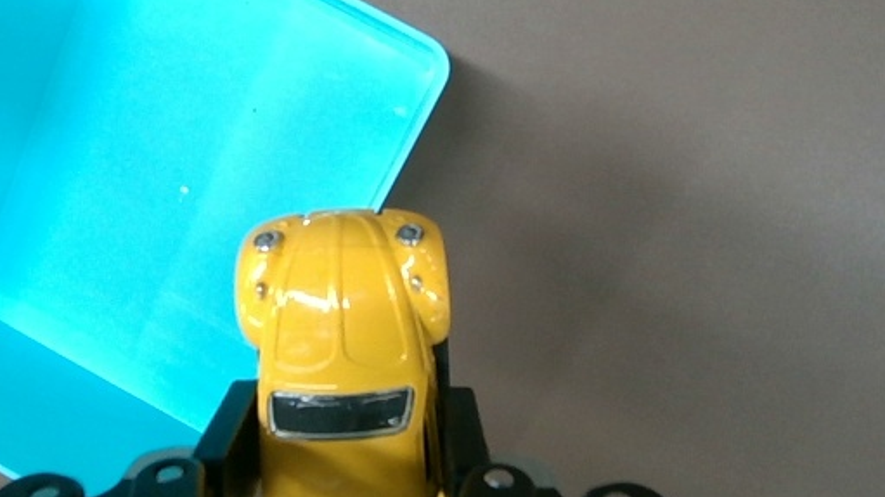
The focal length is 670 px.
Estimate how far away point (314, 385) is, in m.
0.141
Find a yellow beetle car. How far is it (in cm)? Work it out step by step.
Pixel: (343, 359)
Endpoints: (256, 406), (445, 404)
Apparent size = √((445 - 256)² + (406 - 404)²) = 189 px
True size ≈ 4.2 cm
Distance = focal length × true size / apparent size = 670 × 4.2 / 189 = 14.9 cm
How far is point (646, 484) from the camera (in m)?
0.429
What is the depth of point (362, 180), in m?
0.418
